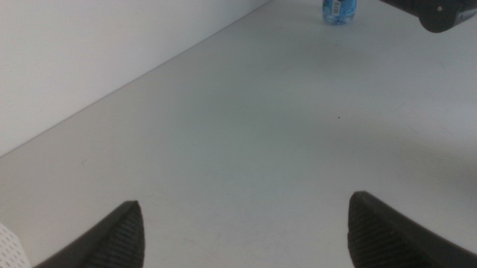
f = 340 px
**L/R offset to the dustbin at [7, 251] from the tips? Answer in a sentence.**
Measured left/right from the fingertips, the dustbin at [7, 251] sits 29.5 cm to the left.

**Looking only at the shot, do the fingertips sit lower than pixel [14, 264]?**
No.

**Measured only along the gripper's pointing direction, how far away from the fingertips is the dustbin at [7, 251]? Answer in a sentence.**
The along-axis distance from the fingertips to the dustbin at [7, 251] works out to 24.4 cm.

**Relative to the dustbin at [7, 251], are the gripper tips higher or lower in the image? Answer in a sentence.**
In the image, the gripper tips appear higher than the dustbin at [7, 251].

